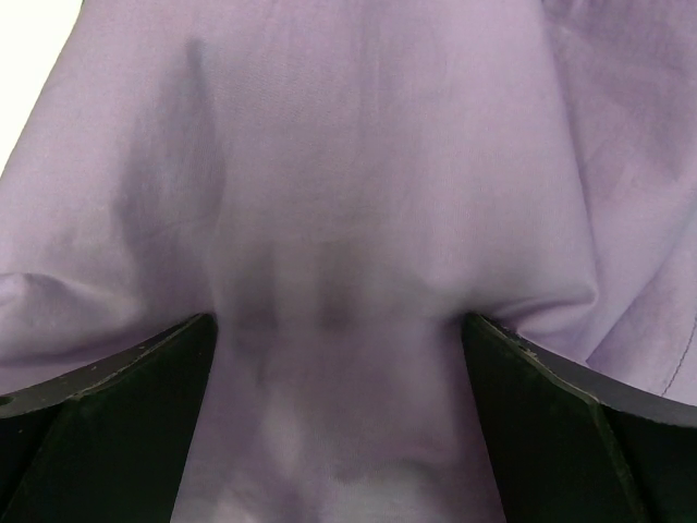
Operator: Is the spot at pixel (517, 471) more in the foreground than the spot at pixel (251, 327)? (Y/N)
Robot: Y.
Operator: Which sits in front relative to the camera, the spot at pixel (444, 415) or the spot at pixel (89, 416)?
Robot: The spot at pixel (89, 416).
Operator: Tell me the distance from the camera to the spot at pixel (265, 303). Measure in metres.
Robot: 0.133 m.
